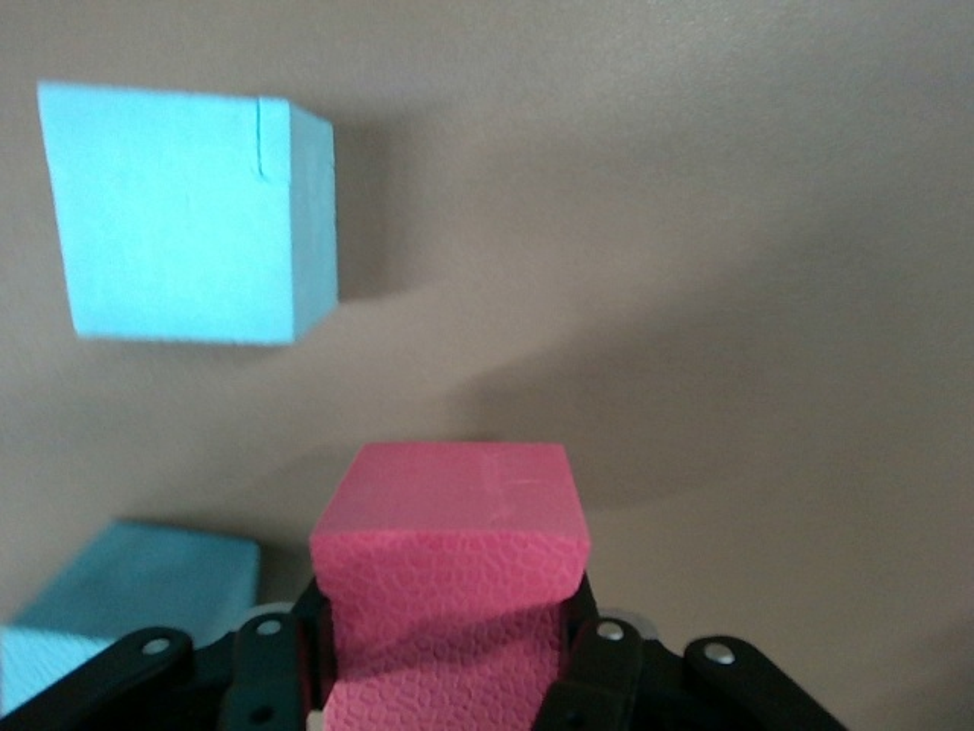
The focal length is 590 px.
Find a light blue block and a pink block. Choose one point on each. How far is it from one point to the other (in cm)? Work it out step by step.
Light blue block: pixel (194, 198), depth ≈ 14.7 cm
Pink block: pixel (451, 547), depth ≈ 12.5 cm
Difference in the image plane ≈ 10.4 cm
Depth difference = 14.7 - 12.5 = 2.2 cm
Distance = sqrt(difference in the image plane^2 + depth difference^2) = sqrt(10.4^2 + 2.2^2) = 10.6 cm
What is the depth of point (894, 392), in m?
0.24
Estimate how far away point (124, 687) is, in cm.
9.5
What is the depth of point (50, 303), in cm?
21.0
